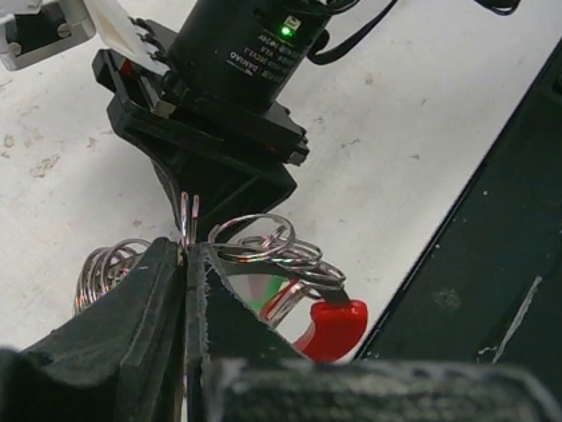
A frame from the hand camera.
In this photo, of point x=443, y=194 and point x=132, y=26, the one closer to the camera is point x=132, y=26.
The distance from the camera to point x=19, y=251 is 0.34m.
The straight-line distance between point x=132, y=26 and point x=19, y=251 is 0.16m.
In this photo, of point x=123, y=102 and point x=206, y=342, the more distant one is point x=123, y=102.
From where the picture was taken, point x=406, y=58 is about 0.46m away.
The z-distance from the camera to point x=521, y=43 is 0.49m.
